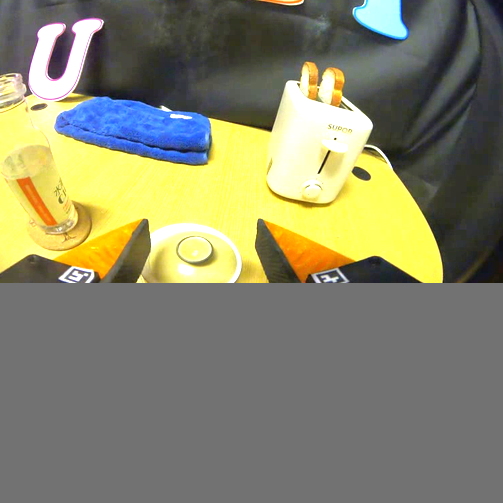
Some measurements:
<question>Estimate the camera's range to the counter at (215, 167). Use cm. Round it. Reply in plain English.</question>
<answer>The depth is 38 cm.</answer>
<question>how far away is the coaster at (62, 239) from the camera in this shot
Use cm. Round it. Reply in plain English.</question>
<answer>Roughly 15 cm.</answer>
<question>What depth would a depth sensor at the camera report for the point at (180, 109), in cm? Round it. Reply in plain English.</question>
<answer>It's roughly 57 cm from the lens.</answer>
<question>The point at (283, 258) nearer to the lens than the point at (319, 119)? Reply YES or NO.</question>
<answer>YES</answer>
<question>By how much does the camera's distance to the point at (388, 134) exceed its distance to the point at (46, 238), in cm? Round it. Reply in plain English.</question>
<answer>Approximately 37 cm.</answer>
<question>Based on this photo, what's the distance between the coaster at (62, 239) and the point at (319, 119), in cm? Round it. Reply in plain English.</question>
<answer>About 36 cm apart.</answer>
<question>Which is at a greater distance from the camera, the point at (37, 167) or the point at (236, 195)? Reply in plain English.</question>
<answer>It's the point at (236, 195).</answer>
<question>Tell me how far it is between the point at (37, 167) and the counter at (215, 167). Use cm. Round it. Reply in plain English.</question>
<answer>Just about 29 cm.</answer>
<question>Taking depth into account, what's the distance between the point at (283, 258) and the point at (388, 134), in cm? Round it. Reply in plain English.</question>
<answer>Somewhere around 56 cm.</answer>
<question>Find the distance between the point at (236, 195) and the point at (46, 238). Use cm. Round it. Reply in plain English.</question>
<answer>Approximately 28 cm.</answer>
